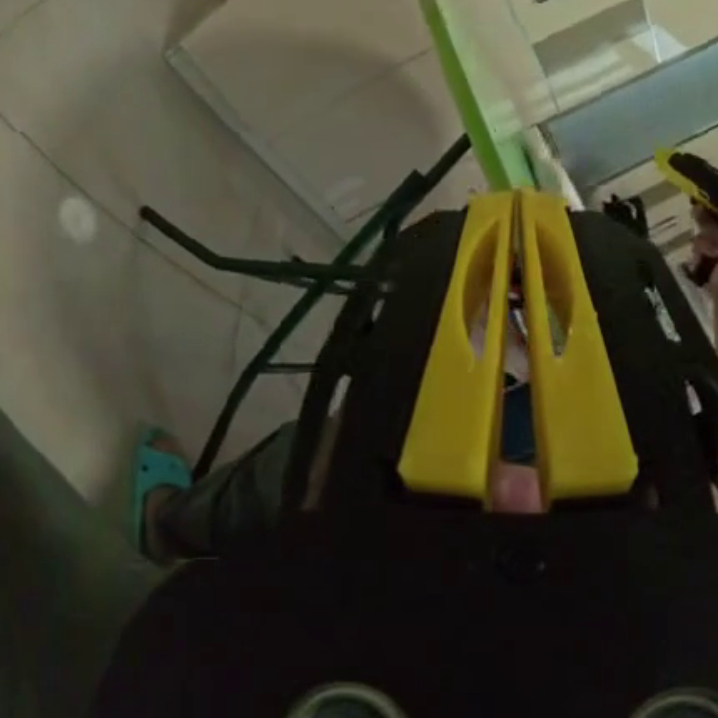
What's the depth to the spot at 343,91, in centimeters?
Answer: 137.1
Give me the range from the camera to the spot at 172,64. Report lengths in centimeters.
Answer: 126.2
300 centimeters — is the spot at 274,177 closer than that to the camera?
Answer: yep
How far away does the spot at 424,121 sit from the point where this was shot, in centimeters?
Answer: 148.4
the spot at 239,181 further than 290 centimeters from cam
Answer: nope
